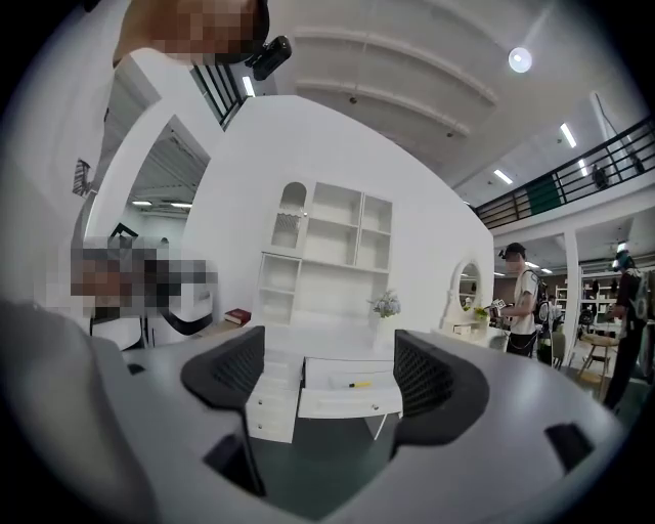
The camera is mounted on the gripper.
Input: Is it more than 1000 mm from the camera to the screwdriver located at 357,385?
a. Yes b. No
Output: b
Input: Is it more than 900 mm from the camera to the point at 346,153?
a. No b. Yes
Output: b
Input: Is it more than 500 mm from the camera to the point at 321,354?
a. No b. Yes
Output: b
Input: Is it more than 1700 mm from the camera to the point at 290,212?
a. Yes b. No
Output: b
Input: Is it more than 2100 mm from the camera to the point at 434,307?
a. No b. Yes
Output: a
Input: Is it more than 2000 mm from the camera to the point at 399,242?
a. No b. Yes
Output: a
